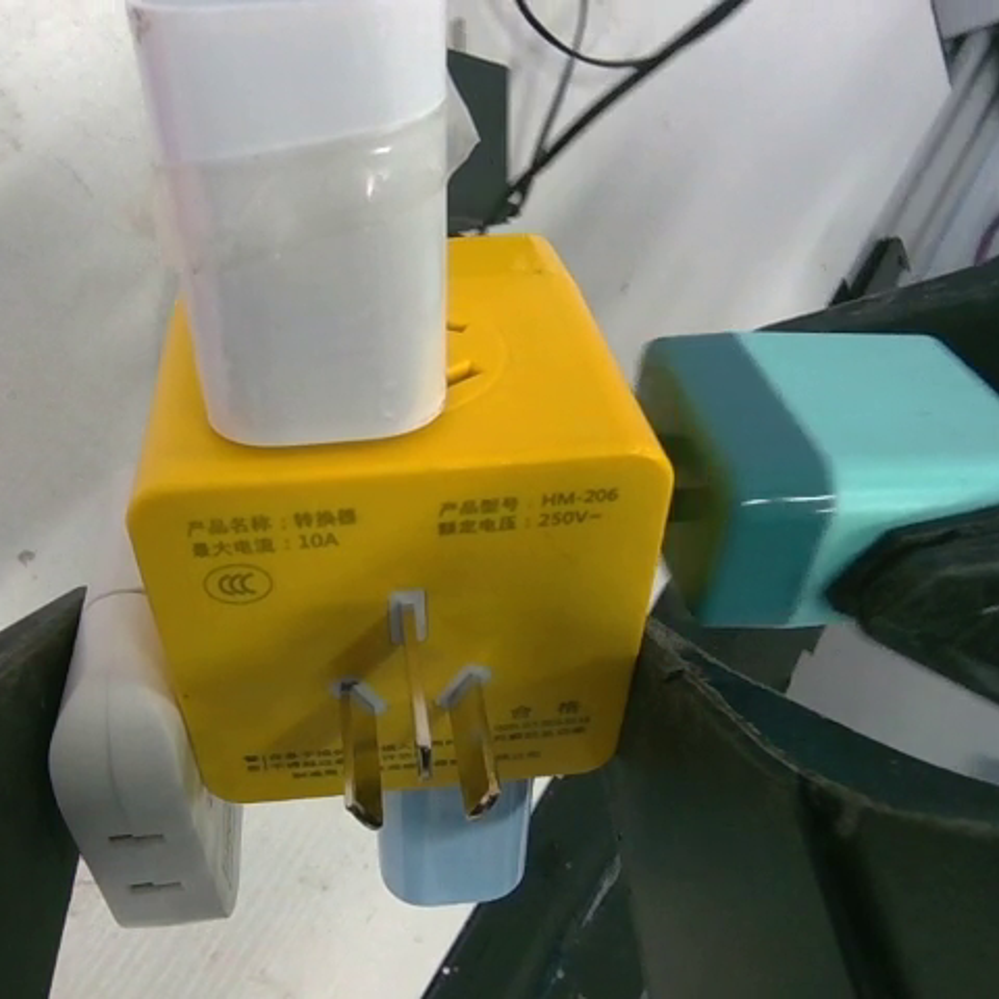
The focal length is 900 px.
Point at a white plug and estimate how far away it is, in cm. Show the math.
Pixel: (155, 831)
Edge pixels: (59, 803), (188, 744)
Apparent size = sqrt((188 - 59)^2 + (803 - 744)^2) = 142 px
Actual size ≈ 1.7 cm
Distance from the camera = focal length * actual size / apparent size = 900 * 1.7 / 142 = 10.8 cm
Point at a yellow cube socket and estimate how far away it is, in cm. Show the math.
Pixel: (467, 531)
Edge pixels: (152, 603), (668, 470)
Apparent size = sqrt((668 - 152)^2 + (603 - 470)^2) = 533 px
Actual size ≈ 5.7 cm
Distance from the camera = focal length * actual size / apparent size = 900 * 5.7 / 533 = 9.6 cm
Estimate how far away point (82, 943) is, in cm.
24.6
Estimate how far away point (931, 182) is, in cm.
55.5
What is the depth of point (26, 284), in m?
0.221
